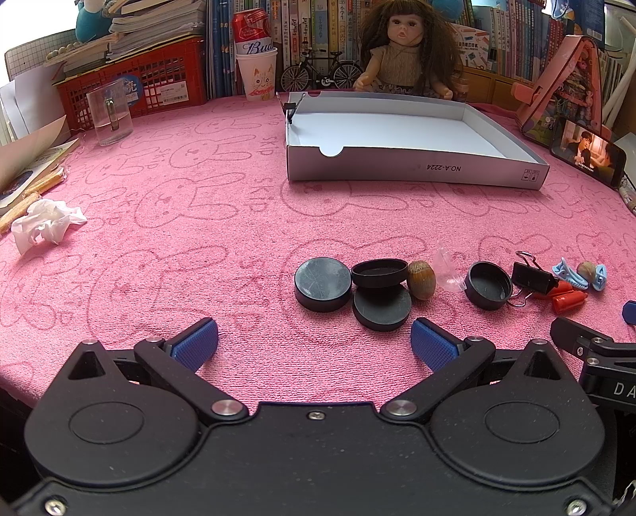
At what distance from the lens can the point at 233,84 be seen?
522 mm

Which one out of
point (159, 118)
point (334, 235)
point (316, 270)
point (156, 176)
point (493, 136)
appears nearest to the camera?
point (316, 270)

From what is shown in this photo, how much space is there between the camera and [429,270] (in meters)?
0.17

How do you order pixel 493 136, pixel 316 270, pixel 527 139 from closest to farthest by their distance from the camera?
pixel 316 270
pixel 493 136
pixel 527 139

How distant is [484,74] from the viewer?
498 mm

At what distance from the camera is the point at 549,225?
0.23 m

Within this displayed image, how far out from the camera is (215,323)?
144 mm

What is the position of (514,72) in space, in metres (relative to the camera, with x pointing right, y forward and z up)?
(0.488, 0.507, 0.438)

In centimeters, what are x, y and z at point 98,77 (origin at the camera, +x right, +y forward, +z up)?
(-47.4, 43.0, 37.8)

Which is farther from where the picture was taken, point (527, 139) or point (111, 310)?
point (527, 139)

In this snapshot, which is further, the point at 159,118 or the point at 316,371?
the point at 159,118

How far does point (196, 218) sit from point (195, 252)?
0.140 feet

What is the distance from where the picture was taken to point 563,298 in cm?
15.5

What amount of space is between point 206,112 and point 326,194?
364 millimetres

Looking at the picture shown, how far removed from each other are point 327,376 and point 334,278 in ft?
0.18

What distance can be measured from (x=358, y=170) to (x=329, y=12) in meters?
0.47

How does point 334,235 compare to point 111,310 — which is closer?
point 111,310

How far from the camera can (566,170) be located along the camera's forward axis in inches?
13.59

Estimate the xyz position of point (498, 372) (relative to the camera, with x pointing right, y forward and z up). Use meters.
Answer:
(0.062, 0.081, -0.042)

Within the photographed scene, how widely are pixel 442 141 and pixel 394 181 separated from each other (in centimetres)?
15.2

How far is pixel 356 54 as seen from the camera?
0.52m

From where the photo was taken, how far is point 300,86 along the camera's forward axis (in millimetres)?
532

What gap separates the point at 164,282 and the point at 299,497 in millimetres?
175
